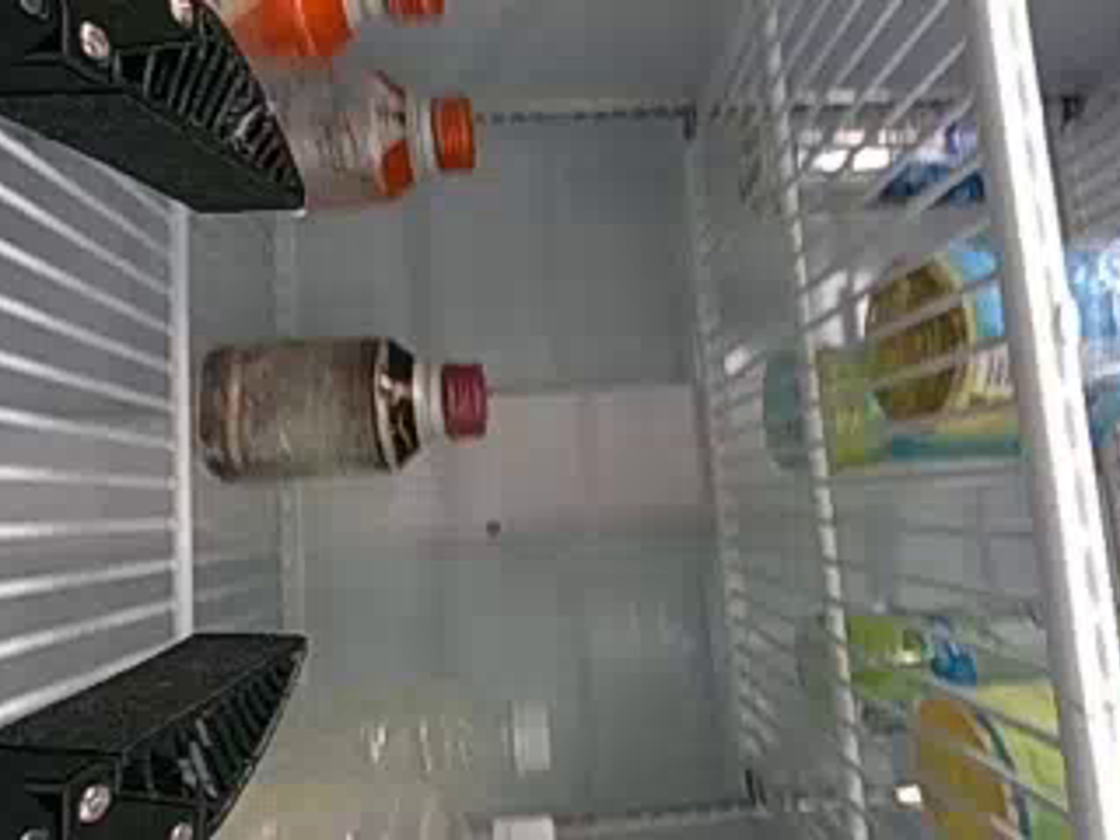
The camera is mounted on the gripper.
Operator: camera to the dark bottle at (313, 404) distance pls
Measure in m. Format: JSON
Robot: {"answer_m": 0.336}
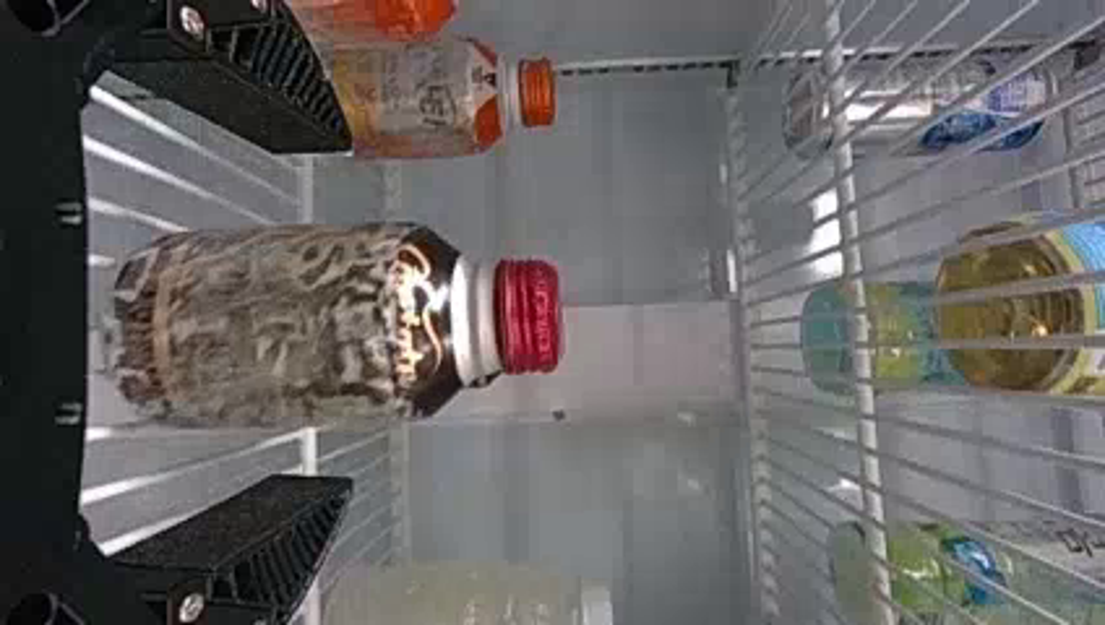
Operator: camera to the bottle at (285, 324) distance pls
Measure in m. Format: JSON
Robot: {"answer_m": 0.160}
